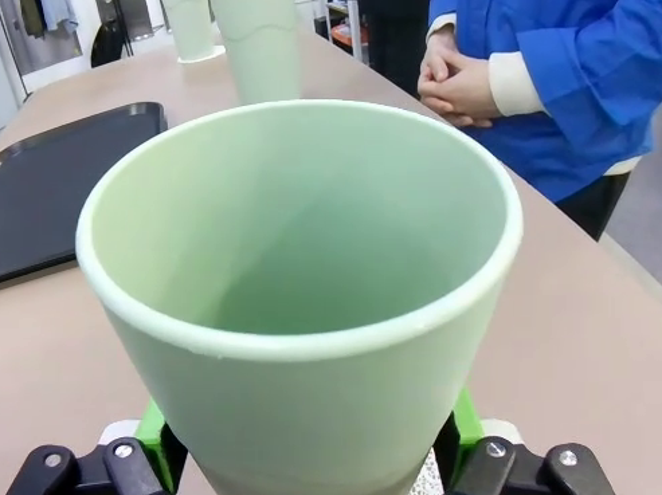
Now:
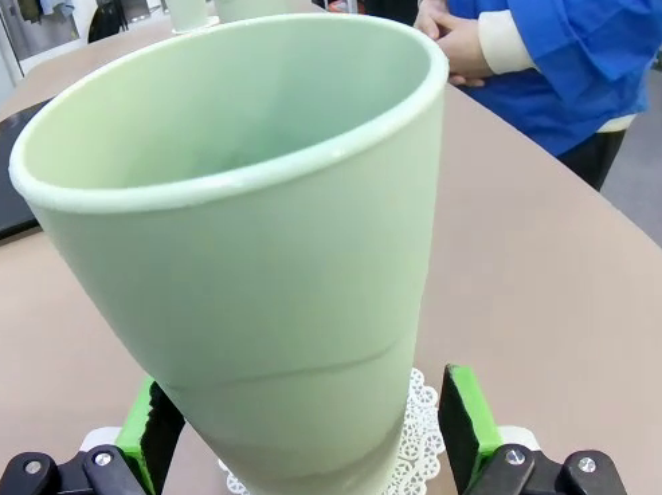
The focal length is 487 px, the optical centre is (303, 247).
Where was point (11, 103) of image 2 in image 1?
[14, 130]
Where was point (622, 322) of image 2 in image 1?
[629, 388]
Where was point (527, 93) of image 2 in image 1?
[534, 135]
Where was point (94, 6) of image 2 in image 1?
[98, 23]
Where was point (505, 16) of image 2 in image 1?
[516, 58]
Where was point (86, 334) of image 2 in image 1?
[96, 390]
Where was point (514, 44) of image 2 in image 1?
[525, 88]
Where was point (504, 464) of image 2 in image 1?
on the gripper
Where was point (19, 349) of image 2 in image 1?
[27, 401]
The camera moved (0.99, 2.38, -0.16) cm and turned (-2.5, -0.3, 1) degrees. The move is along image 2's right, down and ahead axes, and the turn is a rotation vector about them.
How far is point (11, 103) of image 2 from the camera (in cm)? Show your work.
Match in image 1: (14, 130)
Lens distortion: too large to triangulate
Estimated depth: about 70.4 cm
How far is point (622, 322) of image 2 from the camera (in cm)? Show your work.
Match in image 1: (629, 388)
Lens distortion: too large to triangulate
Estimated depth: about 21.4 cm
